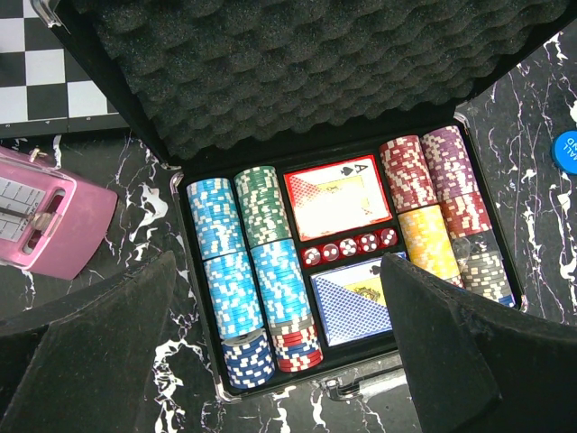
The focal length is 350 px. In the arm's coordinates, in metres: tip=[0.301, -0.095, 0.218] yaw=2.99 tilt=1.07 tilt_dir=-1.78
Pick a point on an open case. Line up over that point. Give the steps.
Open case: pixel (297, 72)
Going straight down, the gripper lands at: (260, 275)
Error right in the picture ≈ 0.018 m
Error up in the picture ≈ 0.128 m
Picture right, in the arm's axes = (cos(yaw), sin(yaw)) = (cos(2.99), sin(2.99)) = (-0.989, 0.151)
Picture up, in the arm's axes = (-sin(yaw), cos(yaw)) = (-0.151, -0.989)
Move = error right · picture right + error up · picture up = 0.018 · (-0.989, 0.151) + 0.128 · (-0.151, -0.989) = (-0.037, -0.124) m
Target = tip + move = (0.301, -0.095) + (-0.037, -0.124) = (0.264, -0.219) m
Length of the move = √((-0.037)² + (-0.124)²) = 0.129 m
Lined up before the move (within 0.02 m)? 0.129 ≥ 0.02, so no
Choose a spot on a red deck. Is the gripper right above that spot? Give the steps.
Red deck: pixel (338, 194)
Going straight down, the gripper lands at: (260, 275)
Error right in the picture ≈ 0.073 m
Error up in the picture ≈ 0.077 m
Picture right, in the arm's axes = (cos(yaw), sin(yaw)) = (cos(2.99), sin(2.99)) = (-0.989, 0.151)
Picture up, in the arm's axes = (-sin(yaw), cos(yaw)) = (-0.151, -0.989)
Move = error right · picture right + error up · picture up = 0.073 · (-0.989, 0.151) + 0.077 · (-0.151, -0.989) = (-0.084, -0.065) m
Target = tip + move = (0.301, -0.095) + (-0.084, -0.065) = (0.217, -0.160) m
Length of the move = √((-0.084)² + (-0.065)²) = 0.106 m
Lined up (within 0.02 m)? 0.106 ≥ 0.02, so no
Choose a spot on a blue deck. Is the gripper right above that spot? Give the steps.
Blue deck: pixel (352, 302)
Going straight down, the gripper lands at: (260, 275)
Error right in the picture ≈ 0.084 m
Error up in the picture ≈ -0.024 m
Picture right, in the arm's axes = (cos(yaw), sin(yaw)) = (cos(2.99), sin(2.99)) = (-0.989, 0.151)
Picture up, in the arm's axes = (-sin(yaw), cos(yaw)) = (-0.151, -0.989)
Move = error right · picture right + error up · picture up = 0.084 · (-0.989, 0.151) + (-0.024) · (-0.151, -0.989) = (-0.079, 0.036) m
Target = tip + move = (0.301, -0.095) + (-0.079, 0.036) = (0.222, -0.059) m
Length of the move = √((-0.079)² + 0.036²) = 0.087 m
Lined up (within 0.02 m)? 0.087 ≥ 0.02, so no
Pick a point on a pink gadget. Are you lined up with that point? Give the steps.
Pink gadget: pixel (45, 222)
Going straight down, the gripper lands at: (260, 275)
Error right in the picture ≈ -0.169 m
Error up in the picture ≈ 0.038 m
Picture right, in the arm's axes = (cos(yaw), sin(yaw)) = (cos(2.99), sin(2.99)) = (-0.989, 0.151)
Picture up, in the arm's axes = (-sin(yaw), cos(yaw)) = (-0.151, -0.989)
Move = error right · picture right + error up · picture up = -0.169 · (-0.989, 0.151) + 0.038 · (-0.151, -0.989) = (0.161, -0.063) m
Target = tip + move = (0.301, -0.095) + (0.161, -0.063) = (0.462, -0.158) m
Length of the move = √(0.161² + (-0.063)²) = 0.173 m
Lined up (within 0.02 m)? 0.173 ≥ 0.02, so no
